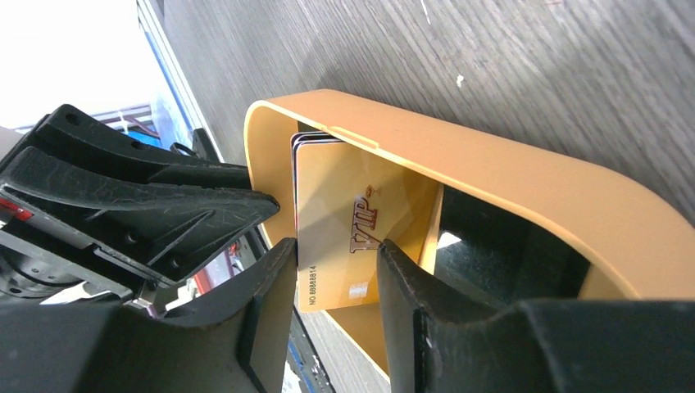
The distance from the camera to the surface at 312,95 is 0.160 m.
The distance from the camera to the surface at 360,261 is 0.149 m.
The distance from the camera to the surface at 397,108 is 0.142 m.
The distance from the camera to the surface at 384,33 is 0.143 m.
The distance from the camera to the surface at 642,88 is 0.084 m.
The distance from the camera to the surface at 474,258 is 0.139 m.
